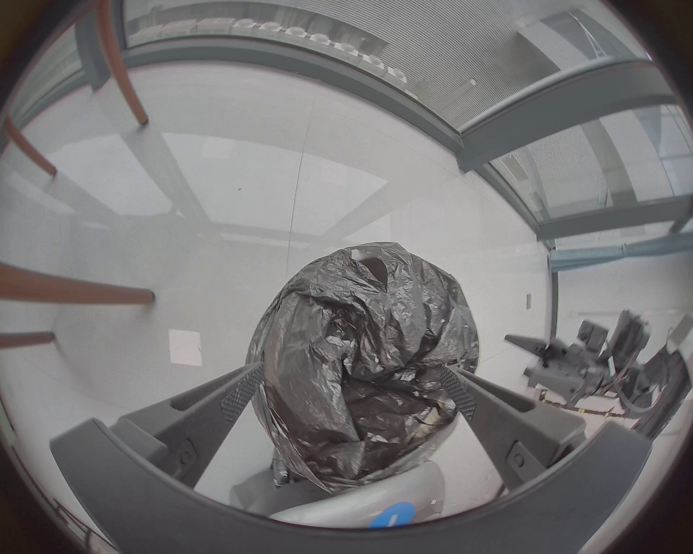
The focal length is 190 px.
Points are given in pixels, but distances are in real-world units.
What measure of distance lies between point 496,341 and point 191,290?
1137 mm

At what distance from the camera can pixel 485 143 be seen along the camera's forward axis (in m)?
0.537

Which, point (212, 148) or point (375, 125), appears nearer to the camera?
point (212, 148)

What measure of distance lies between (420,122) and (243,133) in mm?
606

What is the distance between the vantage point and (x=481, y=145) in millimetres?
554

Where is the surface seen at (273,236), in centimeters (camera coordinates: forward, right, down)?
(35.1, -14.3, -7.9)

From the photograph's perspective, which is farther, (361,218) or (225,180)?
(361,218)

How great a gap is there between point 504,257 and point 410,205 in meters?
0.716

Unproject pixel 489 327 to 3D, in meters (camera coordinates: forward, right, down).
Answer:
(0.697, 0.637, 0.225)

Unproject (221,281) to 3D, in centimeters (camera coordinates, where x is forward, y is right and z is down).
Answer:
(30.7, -22.8, 0.8)

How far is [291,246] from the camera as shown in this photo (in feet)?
1.202

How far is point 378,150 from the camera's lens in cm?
47.8

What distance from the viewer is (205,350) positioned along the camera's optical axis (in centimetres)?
28.6

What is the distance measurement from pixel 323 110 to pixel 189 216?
0.435 m

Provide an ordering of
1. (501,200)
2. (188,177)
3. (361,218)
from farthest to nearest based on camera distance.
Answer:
(501,200)
(361,218)
(188,177)

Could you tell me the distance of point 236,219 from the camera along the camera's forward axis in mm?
320

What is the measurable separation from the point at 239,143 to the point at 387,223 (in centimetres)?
40.2

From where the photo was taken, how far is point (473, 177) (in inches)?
28.31

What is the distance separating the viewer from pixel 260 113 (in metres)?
0.336

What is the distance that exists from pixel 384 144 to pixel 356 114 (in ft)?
0.421

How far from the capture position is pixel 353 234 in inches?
16.93

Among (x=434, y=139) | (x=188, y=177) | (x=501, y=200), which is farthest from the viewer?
(x=501, y=200)
